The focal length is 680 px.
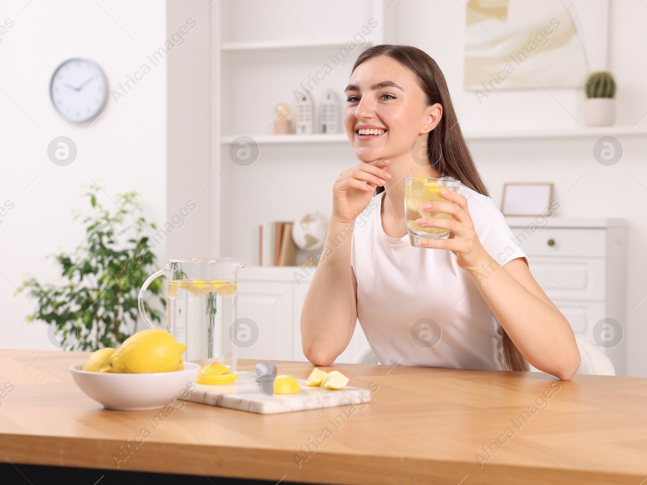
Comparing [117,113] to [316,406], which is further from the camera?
[117,113]

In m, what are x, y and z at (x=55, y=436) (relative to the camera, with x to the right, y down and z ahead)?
(-0.32, 0.23, 0.82)

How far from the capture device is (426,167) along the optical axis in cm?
180

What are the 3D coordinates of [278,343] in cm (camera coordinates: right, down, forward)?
(-24, 54, 364)

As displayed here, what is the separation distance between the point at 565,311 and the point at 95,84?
2643 mm

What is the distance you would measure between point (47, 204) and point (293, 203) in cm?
137

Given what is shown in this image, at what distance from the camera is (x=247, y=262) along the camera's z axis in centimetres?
406

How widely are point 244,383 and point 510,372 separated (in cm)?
53

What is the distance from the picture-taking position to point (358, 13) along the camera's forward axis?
12.9 ft

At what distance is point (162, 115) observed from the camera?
3543 mm

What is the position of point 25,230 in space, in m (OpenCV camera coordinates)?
(-1.64, -0.07, 3.79)

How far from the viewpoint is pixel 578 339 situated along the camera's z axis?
5.46ft

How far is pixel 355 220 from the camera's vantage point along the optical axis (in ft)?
5.90

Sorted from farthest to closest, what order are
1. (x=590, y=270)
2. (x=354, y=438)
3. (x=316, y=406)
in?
(x=590, y=270), (x=316, y=406), (x=354, y=438)

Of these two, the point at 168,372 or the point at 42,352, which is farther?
the point at 42,352

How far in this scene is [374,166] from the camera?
148 cm

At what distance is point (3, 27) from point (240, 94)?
1.34m

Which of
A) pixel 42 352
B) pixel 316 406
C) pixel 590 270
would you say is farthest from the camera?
pixel 590 270

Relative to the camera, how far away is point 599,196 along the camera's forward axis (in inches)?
141

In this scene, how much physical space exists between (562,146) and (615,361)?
1150 mm

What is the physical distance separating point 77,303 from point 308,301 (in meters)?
2.05

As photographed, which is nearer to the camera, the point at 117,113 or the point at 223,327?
the point at 223,327

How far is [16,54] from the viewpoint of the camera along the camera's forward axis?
12.4 ft
